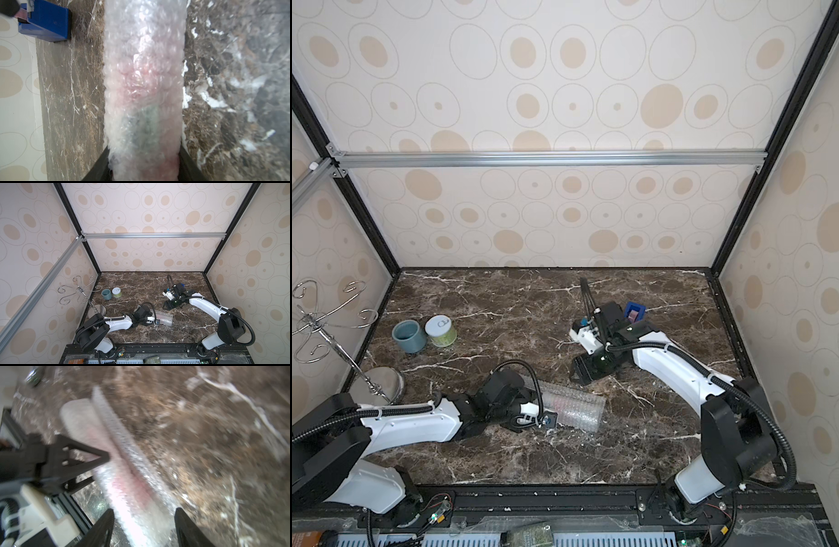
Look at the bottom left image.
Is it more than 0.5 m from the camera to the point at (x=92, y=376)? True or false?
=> False.
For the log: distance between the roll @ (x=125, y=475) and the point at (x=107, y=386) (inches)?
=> Approximately 7.6 in.
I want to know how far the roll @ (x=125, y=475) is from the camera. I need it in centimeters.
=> Approximately 18.3 cm.
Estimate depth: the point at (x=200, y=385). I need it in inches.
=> Approximately 6.4 in.
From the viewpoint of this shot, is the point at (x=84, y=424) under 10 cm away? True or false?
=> False.
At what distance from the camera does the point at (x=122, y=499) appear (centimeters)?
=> Approximately 16.7 cm.
